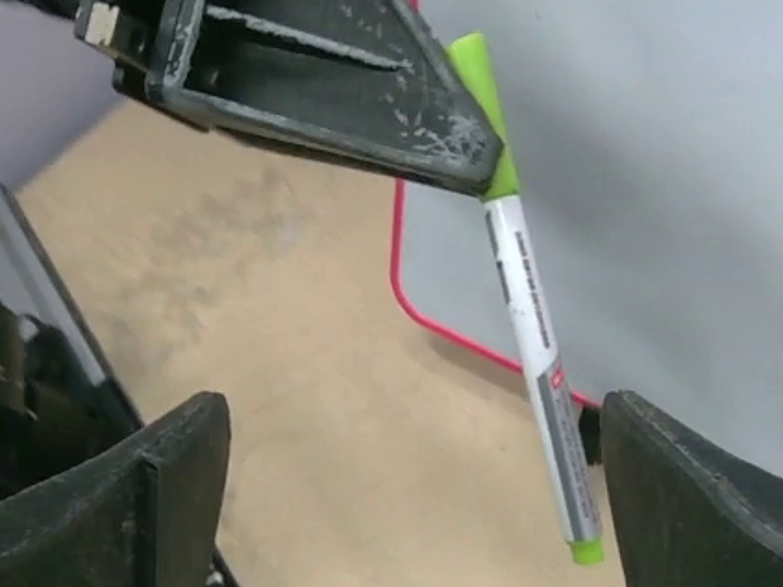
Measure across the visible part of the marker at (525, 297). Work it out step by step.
Physical span ≈ 13.9 cm
Endpoints: (463, 38), (590, 563)
Apparent span = √((590 − 463)² + (563 − 38)²) = 540 px
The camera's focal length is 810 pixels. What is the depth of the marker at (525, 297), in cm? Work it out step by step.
Distance = focal length × physical span ÷ apparent span = 810 × 13.9 ÷ 540 = 20.9 cm
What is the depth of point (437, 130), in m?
0.20
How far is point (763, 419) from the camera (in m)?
0.34
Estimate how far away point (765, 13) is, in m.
0.27
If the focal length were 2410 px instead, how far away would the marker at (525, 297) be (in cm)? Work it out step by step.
Distance = focal length × physical span ÷ apparent span = 2410 × 13.9 ÷ 540 = 62.0 cm
